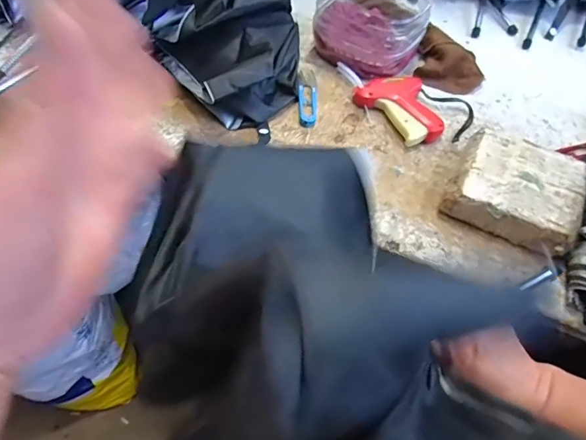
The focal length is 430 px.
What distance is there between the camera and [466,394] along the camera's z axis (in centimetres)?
27.0

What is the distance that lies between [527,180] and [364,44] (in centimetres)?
31.8

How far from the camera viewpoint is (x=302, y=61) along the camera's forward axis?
0.679m

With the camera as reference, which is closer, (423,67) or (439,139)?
(439,139)

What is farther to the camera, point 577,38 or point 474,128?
point 577,38

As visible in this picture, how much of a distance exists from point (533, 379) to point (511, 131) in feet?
1.360

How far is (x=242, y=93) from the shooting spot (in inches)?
22.10

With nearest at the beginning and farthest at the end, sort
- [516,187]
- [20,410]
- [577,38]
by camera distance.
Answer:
[516,187] → [577,38] → [20,410]

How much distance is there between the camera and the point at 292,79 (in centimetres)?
60.9

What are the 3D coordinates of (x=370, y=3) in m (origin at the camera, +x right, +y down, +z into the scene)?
(0.127, -0.351, 0.708)

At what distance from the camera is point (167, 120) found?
1.916 ft

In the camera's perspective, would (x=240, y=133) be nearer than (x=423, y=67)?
Yes

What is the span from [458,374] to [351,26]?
1.779ft

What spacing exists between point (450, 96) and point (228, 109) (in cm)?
32.5

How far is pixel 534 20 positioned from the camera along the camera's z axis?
0.774m

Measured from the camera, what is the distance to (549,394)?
0.942ft

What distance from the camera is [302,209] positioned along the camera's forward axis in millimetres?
259

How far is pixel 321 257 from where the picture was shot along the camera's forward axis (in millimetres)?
257

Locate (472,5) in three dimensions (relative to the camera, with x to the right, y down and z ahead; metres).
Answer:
(0.324, -0.388, 0.786)

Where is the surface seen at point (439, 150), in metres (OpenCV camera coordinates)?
(0.196, -0.093, 0.580)

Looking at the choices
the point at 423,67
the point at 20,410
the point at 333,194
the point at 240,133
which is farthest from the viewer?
the point at 20,410

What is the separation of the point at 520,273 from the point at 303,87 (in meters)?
0.379

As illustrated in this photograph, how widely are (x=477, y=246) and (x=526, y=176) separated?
0.325 ft
